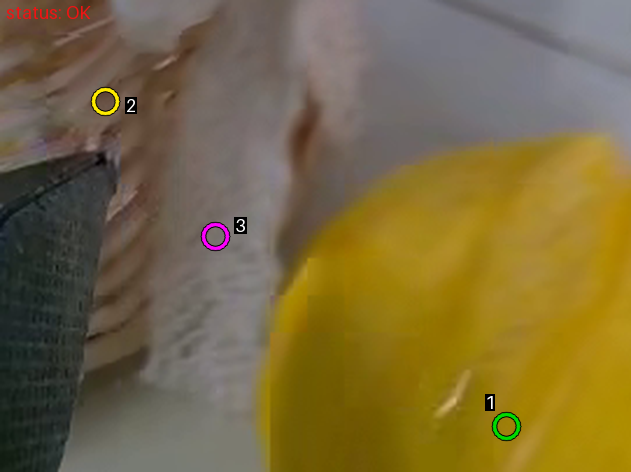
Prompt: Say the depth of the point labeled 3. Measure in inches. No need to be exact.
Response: 7 inches

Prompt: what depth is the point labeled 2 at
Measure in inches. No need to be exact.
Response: 5 inches

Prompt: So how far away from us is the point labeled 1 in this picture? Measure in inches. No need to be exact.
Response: 5 inches

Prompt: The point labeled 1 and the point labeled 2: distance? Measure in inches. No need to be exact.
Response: 3 inches

